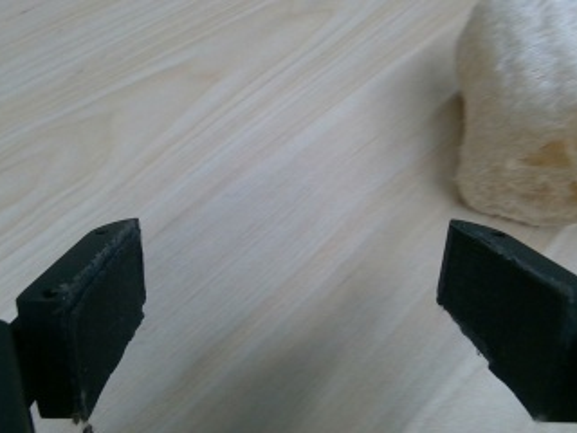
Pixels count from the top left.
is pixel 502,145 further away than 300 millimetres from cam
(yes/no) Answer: no
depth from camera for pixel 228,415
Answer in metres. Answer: 0.121 metres
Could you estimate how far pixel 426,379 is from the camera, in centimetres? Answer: 13.3 centimetres
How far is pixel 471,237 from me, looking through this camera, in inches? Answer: 3.5 inches
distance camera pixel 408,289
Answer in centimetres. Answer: 14.7 centimetres
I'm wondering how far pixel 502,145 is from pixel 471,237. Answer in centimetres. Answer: 6.5 centimetres
